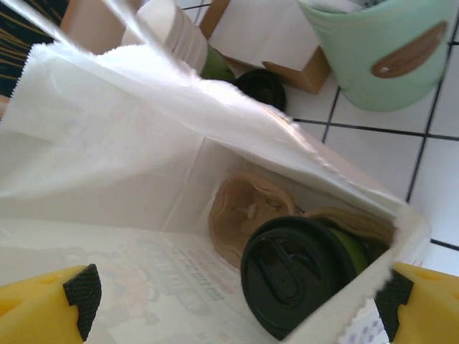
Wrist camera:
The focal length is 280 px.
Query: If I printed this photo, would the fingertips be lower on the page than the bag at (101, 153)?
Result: yes
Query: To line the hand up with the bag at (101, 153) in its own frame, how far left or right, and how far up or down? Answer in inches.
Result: left by 4.5, then down by 0.8
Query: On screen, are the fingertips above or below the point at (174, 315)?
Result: above
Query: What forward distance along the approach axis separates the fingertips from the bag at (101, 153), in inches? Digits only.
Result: 6.3
